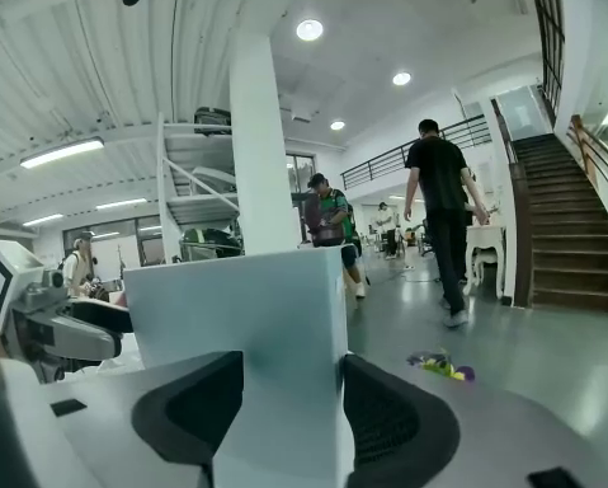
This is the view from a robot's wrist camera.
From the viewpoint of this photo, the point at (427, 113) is 4.866 m away.
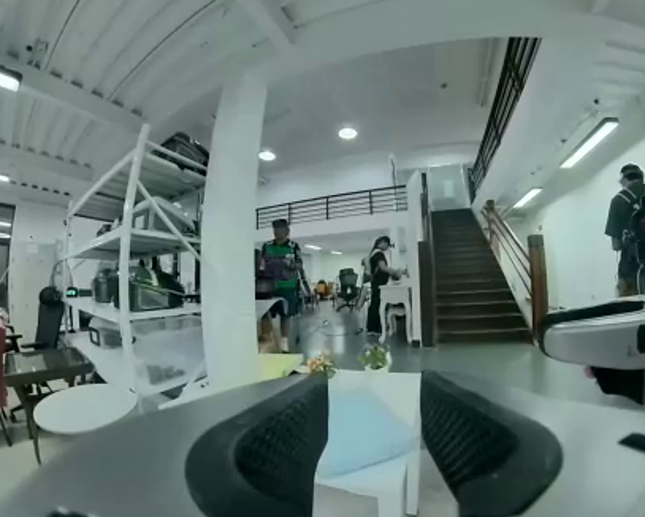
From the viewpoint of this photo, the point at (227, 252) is 1.397 m away.
